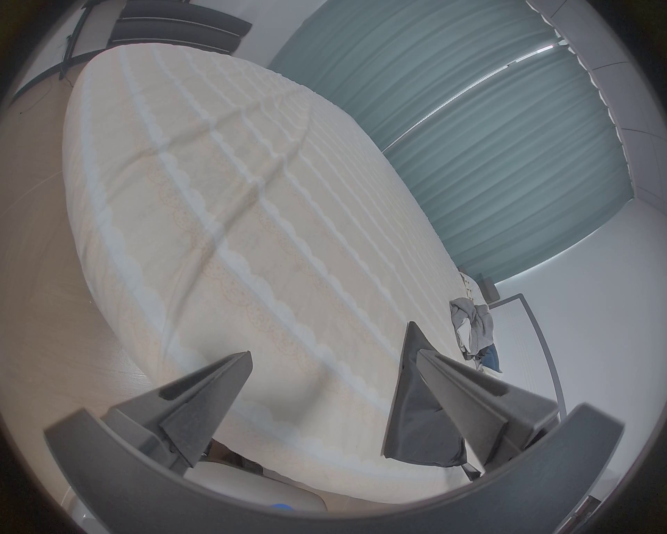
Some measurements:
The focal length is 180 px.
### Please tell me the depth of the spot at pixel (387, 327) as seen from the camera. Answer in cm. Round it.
26 cm

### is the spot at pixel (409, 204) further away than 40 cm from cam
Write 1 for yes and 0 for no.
1

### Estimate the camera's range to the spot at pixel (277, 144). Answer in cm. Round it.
25 cm

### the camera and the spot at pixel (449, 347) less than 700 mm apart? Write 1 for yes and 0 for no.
1

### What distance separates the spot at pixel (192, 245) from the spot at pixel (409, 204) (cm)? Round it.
96 cm

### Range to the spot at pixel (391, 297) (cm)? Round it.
30 cm

